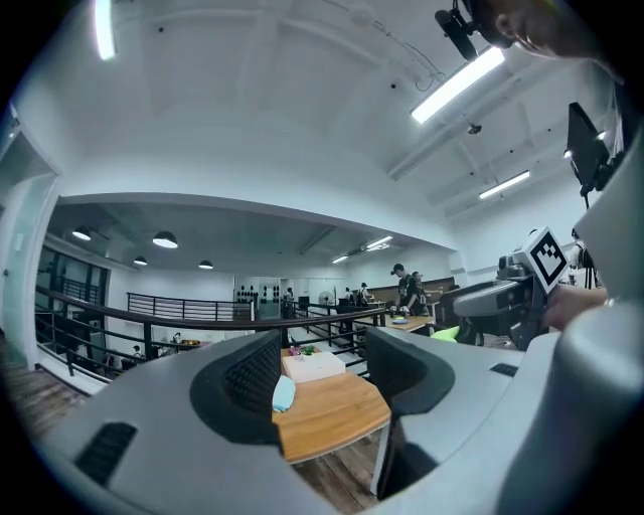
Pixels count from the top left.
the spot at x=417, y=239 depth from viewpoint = 2.59 m.
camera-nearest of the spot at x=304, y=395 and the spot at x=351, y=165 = The spot at x=304, y=395.
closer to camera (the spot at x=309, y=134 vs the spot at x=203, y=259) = The spot at x=309, y=134.
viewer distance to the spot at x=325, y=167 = 1.94 m.
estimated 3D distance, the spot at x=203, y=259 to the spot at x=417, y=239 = 6.85 m.
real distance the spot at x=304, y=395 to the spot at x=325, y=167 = 2.33 m.
